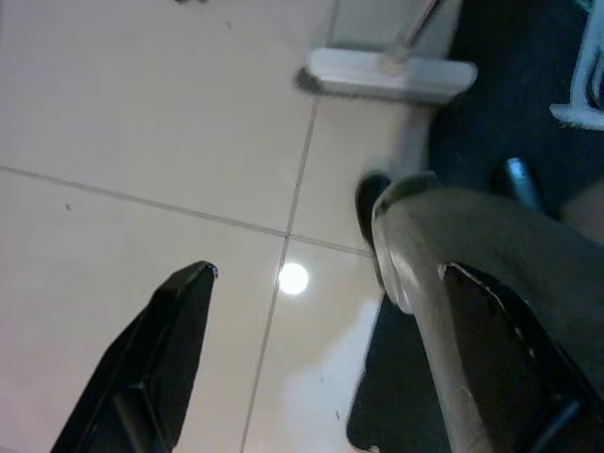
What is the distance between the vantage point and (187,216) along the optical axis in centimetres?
69.2

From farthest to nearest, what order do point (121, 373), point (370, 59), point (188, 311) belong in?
point (370, 59), point (188, 311), point (121, 373)

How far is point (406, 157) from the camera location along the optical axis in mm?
655

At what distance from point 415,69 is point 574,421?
0.59 m

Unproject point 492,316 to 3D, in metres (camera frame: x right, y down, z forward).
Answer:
(0.042, 0.020, 0.086)

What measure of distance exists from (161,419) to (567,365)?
0.253 ft

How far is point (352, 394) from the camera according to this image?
2.310ft

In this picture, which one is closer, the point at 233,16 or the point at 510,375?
the point at 510,375

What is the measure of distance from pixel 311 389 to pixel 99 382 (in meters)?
0.70

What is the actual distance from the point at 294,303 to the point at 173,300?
623mm

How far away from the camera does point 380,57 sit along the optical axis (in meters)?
0.59

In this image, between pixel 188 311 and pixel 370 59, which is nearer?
pixel 188 311

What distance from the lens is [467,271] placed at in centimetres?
10.2

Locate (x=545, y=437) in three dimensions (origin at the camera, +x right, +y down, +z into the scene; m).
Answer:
(0.043, 0.038, 0.070)

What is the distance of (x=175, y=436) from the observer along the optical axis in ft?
0.28

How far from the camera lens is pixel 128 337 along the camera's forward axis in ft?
0.25

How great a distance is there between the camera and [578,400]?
2.56 inches

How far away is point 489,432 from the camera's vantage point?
84 mm

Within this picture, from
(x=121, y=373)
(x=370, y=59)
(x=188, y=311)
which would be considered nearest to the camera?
(x=121, y=373)

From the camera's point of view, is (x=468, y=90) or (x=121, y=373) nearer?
(x=121, y=373)

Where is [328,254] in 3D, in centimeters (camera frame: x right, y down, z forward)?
(4.1, 5.1, 68.1)

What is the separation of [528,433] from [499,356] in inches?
0.58

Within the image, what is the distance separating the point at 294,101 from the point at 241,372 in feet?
1.63
